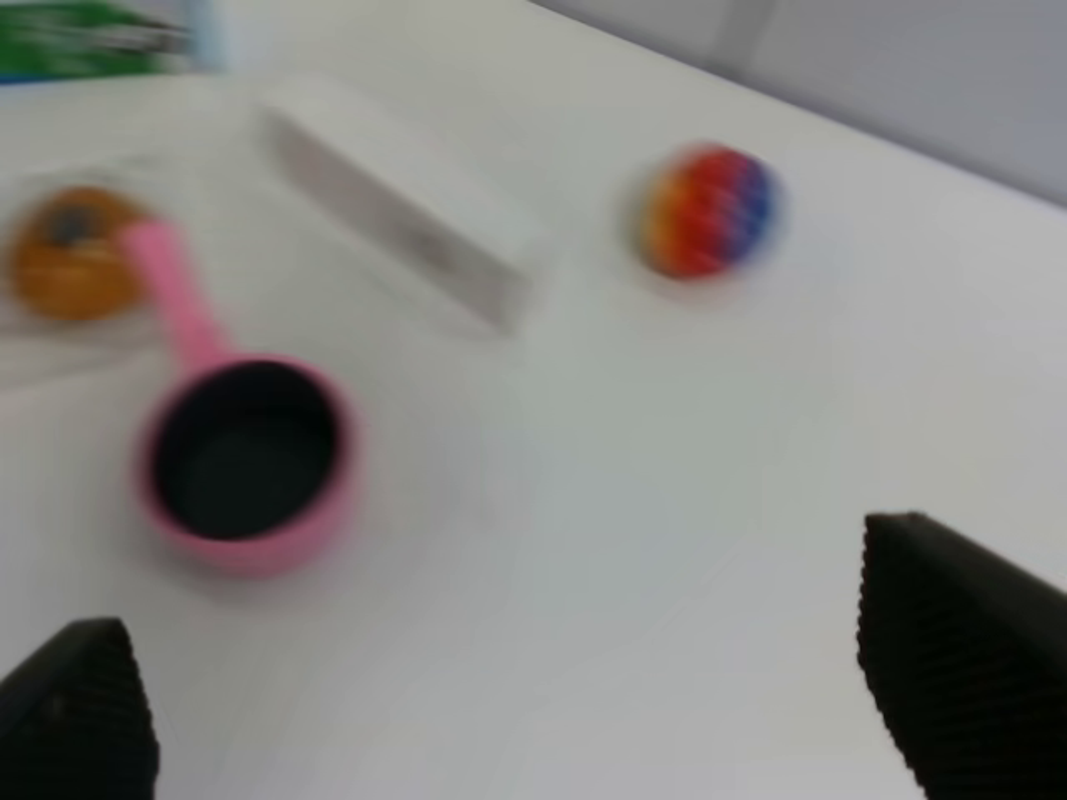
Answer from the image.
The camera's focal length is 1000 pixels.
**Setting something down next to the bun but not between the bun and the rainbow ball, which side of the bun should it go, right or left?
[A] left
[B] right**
A

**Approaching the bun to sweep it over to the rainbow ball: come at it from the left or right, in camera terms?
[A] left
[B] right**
A

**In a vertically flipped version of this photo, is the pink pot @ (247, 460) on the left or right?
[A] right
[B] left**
B

